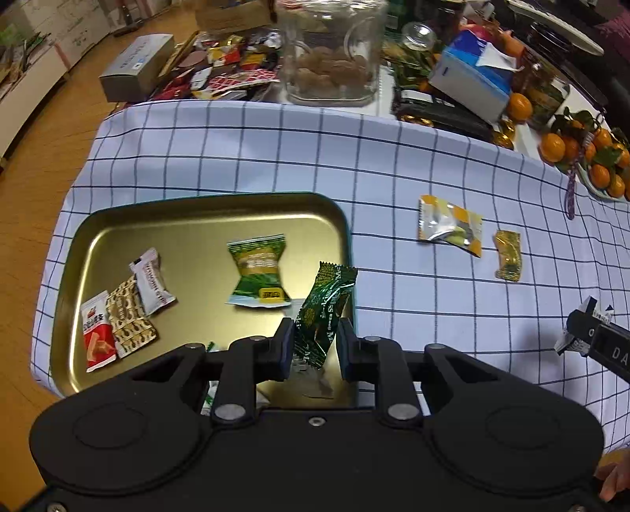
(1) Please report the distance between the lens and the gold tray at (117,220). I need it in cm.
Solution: 27.8 centimeters
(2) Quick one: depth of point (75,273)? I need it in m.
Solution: 0.249 meters
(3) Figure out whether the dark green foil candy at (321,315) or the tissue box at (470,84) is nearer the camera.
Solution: The dark green foil candy
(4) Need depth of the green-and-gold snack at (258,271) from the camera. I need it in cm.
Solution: 23.6 centimeters
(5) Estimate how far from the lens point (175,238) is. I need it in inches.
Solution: 10.9 inches
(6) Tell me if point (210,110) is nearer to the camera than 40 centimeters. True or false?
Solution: True
